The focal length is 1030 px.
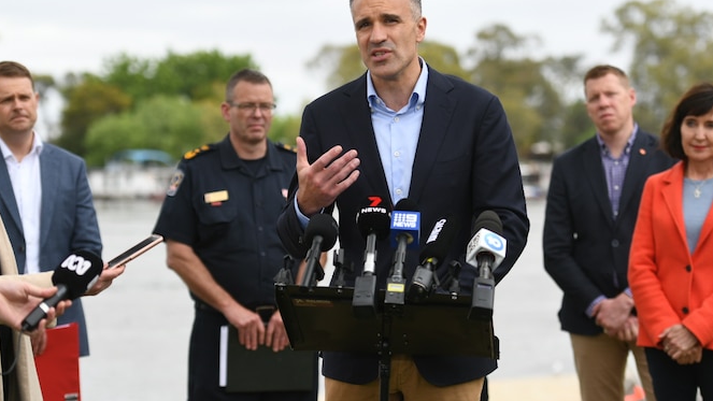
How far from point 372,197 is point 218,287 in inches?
93.0

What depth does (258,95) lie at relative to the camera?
19.7ft

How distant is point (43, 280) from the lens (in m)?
3.66

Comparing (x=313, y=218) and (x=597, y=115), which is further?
(x=597, y=115)

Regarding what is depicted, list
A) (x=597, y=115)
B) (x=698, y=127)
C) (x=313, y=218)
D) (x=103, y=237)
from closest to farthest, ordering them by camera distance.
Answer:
(x=313, y=218) < (x=698, y=127) < (x=597, y=115) < (x=103, y=237)

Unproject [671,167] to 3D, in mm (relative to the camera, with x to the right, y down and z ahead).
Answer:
(1897, -201, 6161)

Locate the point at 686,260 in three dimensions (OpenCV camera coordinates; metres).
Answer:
(1.73, 0.32, 5.36)

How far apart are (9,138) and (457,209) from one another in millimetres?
3014

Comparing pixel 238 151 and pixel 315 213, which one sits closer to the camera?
pixel 315 213

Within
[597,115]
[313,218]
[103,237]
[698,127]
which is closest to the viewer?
[313,218]

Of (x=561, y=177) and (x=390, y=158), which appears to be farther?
(x=561, y=177)

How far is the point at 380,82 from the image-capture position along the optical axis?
3928 mm

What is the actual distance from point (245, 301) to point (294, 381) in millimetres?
526

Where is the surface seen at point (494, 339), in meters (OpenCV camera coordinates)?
(0.45, 0.45, 3.32)

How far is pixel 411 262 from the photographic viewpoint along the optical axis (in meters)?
3.72

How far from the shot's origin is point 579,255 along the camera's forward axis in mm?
6397

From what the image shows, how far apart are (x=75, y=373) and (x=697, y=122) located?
11.5 ft

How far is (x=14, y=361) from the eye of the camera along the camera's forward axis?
3.62 meters

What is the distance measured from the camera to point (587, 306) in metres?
6.16

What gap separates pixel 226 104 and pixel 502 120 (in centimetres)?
264

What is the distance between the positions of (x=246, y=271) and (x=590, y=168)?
227cm

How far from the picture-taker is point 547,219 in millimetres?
6539

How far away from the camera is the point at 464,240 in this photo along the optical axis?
3.87 m
